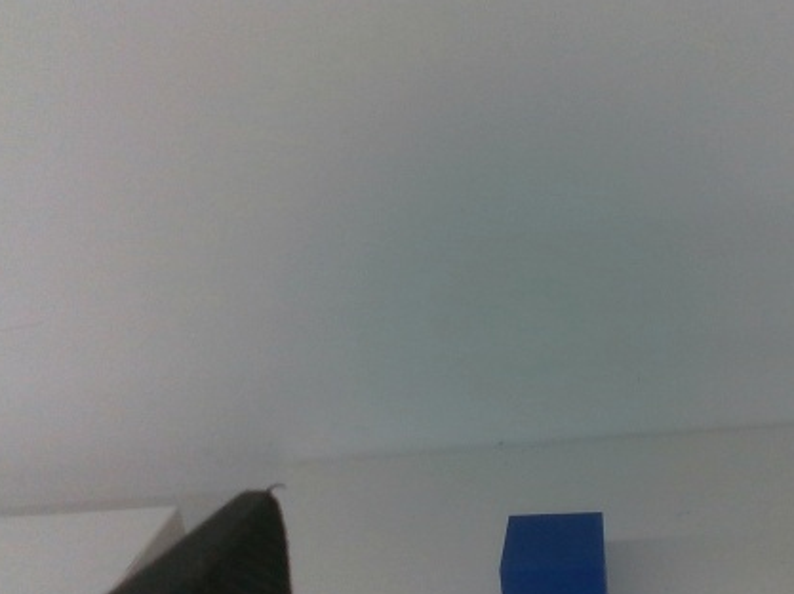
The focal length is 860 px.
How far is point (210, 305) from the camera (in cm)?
62.7
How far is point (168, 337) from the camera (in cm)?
63.5
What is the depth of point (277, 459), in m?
0.666
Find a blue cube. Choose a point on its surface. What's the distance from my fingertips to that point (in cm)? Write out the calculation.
Where the fingertips would meet: at (549, 548), depth ≈ 11.9 cm
Blue cube: at (555, 583), depth ≈ 41.3 cm
Ahead = object depth − fingertip depth = 41.3 − 11.9 = 29.4 cm
Right of the fingertips ≈ 1.2 cm
Down from the fingertips ≈ 9.3 cm
Straight-line distance = √(ahead² + right² + down²) = √(29.4² + 1.2² + 9.3²) = 30.9 cm
